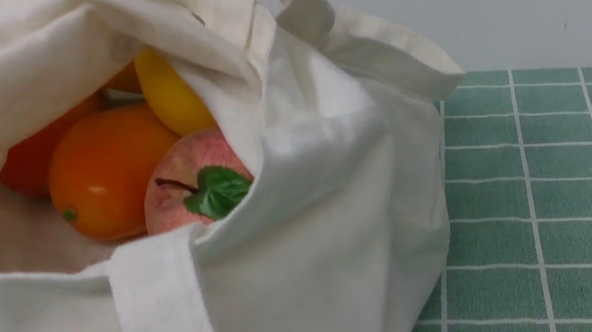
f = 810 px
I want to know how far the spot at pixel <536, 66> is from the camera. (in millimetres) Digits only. 534
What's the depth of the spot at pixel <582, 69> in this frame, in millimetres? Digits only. 524
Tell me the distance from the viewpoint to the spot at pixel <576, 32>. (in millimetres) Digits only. 517
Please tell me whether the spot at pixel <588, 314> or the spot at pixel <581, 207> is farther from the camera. spot at pixel <581, 207>
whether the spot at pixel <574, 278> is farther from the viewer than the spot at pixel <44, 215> No
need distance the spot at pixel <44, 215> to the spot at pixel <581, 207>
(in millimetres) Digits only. 263
